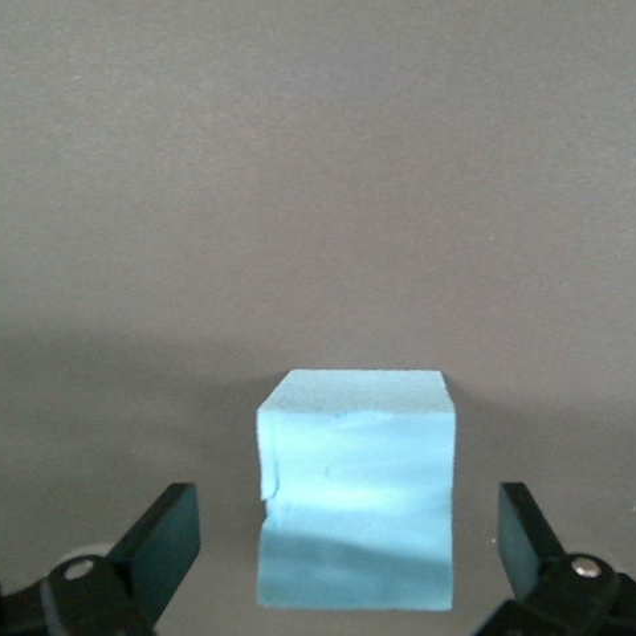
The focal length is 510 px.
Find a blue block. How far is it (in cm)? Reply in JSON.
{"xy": [355, 443], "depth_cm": 14.4}
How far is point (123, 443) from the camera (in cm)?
20.4
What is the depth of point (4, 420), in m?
0.203
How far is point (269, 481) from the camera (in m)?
0.145
